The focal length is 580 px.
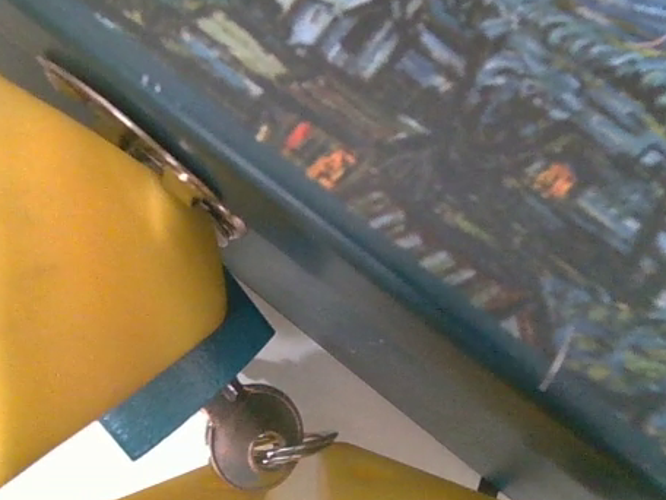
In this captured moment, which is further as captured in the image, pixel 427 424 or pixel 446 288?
pixel 427 424

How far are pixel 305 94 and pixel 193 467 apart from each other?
0.086 metres

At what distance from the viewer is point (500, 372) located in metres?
0.045

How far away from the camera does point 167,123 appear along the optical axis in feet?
0.152

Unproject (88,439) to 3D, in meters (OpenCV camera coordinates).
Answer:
(-0.047, 0.036, 0.106)

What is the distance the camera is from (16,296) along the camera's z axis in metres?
0.040

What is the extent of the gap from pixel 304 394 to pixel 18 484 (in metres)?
0.057

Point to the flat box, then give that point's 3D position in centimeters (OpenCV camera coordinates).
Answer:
(517,95), at (1.4, -1.2, 4.7)

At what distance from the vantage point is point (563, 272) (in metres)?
0.044

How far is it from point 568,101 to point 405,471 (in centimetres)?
5.3

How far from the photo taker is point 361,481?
0.076 m

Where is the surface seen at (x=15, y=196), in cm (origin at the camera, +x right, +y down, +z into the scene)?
(-2.4, -0.4, 4.1)

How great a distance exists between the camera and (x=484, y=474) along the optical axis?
0.347ft

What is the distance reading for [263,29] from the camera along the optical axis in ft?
0.149

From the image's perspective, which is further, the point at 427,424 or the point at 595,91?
the point at 427,424

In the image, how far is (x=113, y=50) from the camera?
0.045 meters

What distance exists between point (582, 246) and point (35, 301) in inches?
1.61
